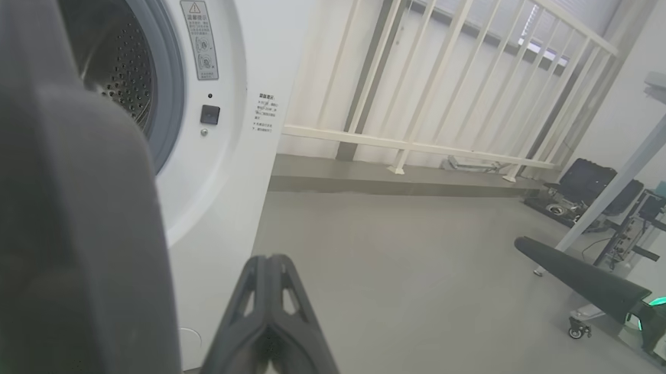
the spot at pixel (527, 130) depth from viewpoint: 1.83 m
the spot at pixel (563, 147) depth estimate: 2.04 m
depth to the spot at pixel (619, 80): 2.08 m
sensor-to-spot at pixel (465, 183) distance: 1.74 m
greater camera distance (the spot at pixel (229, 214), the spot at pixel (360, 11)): the spot at pixel (360, 11)
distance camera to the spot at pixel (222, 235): 0.49 m
